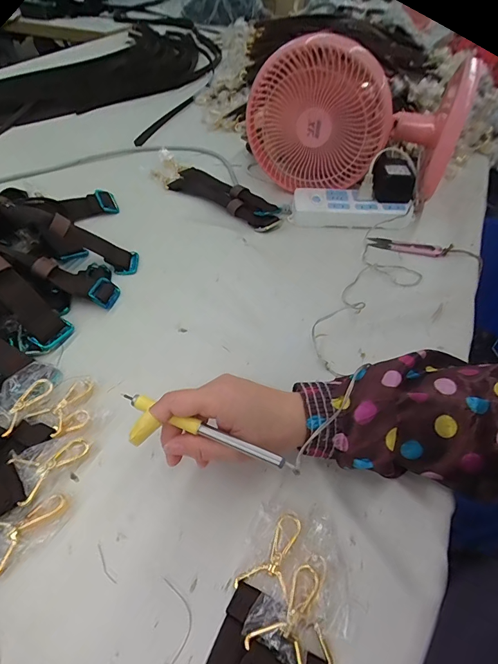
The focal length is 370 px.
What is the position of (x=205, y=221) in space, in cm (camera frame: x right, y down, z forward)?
(-7.0, -17.7, 60.0)

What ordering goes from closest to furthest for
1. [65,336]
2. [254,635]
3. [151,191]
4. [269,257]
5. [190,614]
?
[254,635] < [190,614] < [65,336] < [269,257] < [151,191]

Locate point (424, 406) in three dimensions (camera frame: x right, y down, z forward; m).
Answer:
(0.141, 0.059, 0.299)

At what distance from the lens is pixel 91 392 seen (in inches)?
14.69

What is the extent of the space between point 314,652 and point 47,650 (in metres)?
0.18

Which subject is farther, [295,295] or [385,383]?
[295,295]

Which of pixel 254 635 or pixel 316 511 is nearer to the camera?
pixel 254 635

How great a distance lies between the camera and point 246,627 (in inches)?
9.56

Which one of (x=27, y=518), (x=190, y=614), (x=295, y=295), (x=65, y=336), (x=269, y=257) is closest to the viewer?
(x=190, y=614)

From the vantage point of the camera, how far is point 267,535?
288mm

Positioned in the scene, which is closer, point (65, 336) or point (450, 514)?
point (450, 514)

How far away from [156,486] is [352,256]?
398mm

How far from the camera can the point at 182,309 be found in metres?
0.46

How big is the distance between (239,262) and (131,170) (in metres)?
0.35

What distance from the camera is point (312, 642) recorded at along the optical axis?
0.25 m

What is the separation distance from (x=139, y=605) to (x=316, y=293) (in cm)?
36.3

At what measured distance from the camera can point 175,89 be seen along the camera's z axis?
3.295 ft

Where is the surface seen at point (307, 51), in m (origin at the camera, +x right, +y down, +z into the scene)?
(0.084, -0.401, 0.534)

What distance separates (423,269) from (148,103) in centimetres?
80.7

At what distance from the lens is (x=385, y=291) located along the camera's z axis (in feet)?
1.59

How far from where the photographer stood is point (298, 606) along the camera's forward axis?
24.7 cm

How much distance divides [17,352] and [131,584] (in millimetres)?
255

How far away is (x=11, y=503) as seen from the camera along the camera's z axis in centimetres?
29.6
